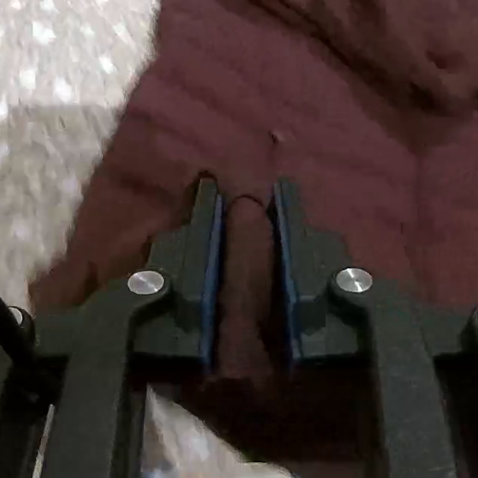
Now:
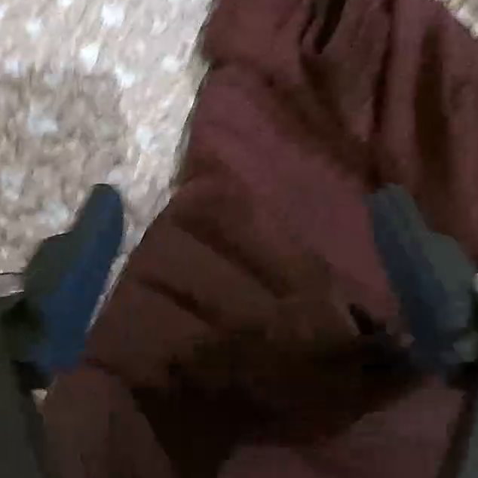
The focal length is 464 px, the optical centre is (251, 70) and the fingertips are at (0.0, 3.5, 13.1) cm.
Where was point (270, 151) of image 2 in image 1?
[220, 22]
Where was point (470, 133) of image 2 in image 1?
out of view
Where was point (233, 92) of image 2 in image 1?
out of view
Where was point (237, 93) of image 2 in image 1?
out of view
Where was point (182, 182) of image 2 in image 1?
[154, 54]
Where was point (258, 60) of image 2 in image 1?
out of view
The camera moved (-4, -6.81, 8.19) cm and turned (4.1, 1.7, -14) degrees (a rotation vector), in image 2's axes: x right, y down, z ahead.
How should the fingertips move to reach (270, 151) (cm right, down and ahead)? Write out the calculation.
Match in image 1: (220, 22)
Lens distortion: small
With the camera's turn undone = (220, 22) rotated by (-4.1, -1.7, 14) degrees = (215, 47)
Shift in y = 47 - 151 = -104 px
Pixels from centre = 47 - 70 = -23 px
Depth = (focal length * move down - pixels from centre * move ahead) / shift = (464 * (-6.81) - (-23) * 8.19) / (-104) = (-3159.84 - (-188.37)) / (-104) = -2971.47 / (-104) = 28.6 cm
Right of the camera = (x - centre x) * depth / focal length = (270 - 251) * 28.6 / 464 = 1.2 cm
Down from the camera = (y - centre y) * depth / focal length = (151 - 70) * 28.6 / 464 = 5.0 cm
From the fingertips = (right, down, depth) - fingertips = (1.2, 5.0, 28.6) - (0.0, 3.5, 13.1) = (1.2, 1.5, 15.5) cm
Between the fingers? no
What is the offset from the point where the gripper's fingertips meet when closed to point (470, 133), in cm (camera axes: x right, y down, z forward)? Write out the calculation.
Match in image 1: out of view, so can't triangulate
Depth ≈ 33.5 cm
Right of the camera ≈ 17.3 cm
Down from the camera ≈ 5.0 cm
From the fingertips = (right, down, depth) - fingertips = (17.3, 5.0, 33.5) - (0.0, 3.5, 13.1) = (17.3, 1.5, 20.4) cm
Between the fingers? no
